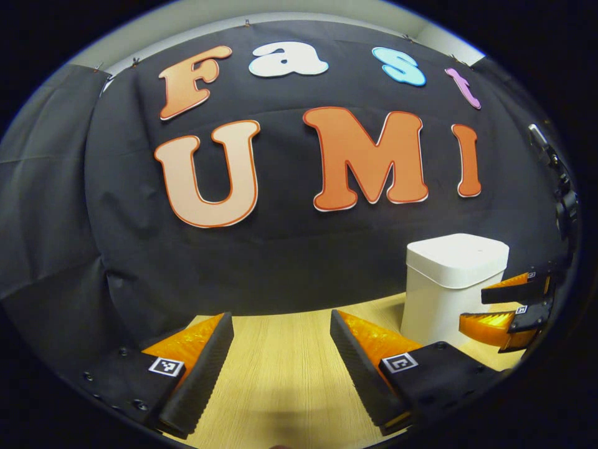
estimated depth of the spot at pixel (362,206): 0.48 m.
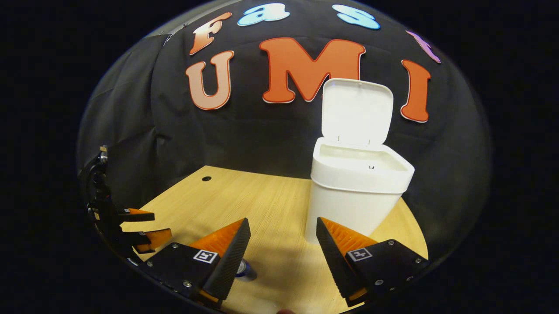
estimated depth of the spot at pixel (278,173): 0.59 m.
